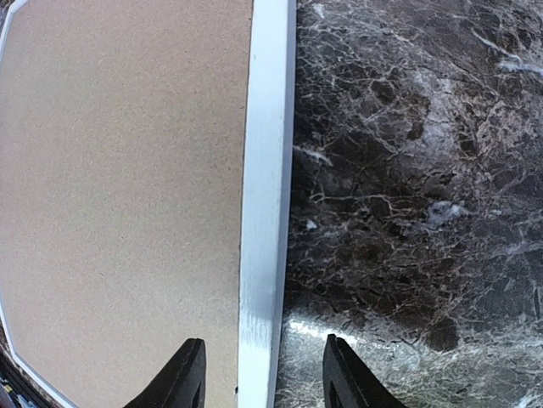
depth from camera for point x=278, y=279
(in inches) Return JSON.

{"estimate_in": 4.6}

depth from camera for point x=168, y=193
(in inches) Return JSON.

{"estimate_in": 5.2}

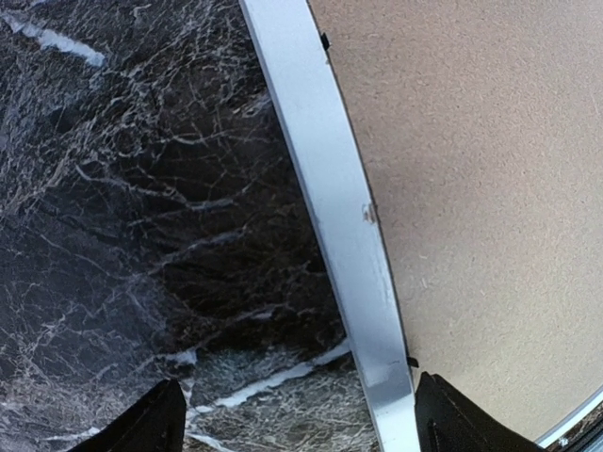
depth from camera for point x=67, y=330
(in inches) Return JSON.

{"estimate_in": 3.8}

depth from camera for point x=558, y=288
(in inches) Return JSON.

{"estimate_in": 4.4}

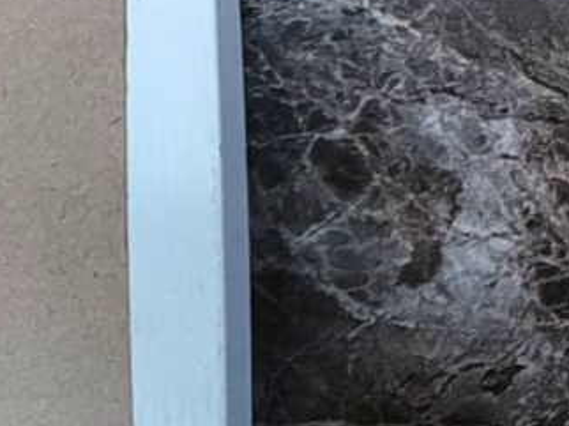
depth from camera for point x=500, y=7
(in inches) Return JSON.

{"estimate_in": 3.7}

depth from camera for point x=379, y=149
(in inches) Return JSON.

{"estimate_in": 3.8}

